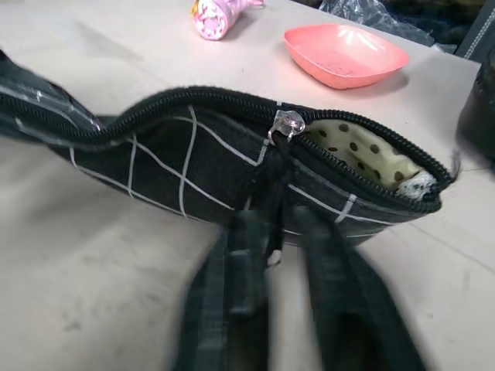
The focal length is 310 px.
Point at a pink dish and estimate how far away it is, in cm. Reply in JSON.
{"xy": [346, 57], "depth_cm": 40.4}
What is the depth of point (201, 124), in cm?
11.4
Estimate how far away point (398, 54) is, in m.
0.381
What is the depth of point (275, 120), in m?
0.104
